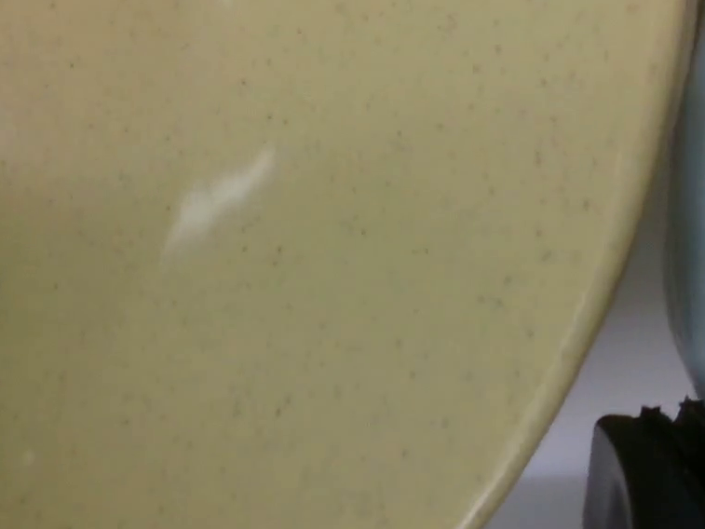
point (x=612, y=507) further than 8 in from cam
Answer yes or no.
no
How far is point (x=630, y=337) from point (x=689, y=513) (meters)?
0.103
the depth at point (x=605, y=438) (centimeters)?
11.0
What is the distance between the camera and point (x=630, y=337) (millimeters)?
191
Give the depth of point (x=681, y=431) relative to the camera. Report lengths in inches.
4.4
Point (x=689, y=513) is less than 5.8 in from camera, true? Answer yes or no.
yes
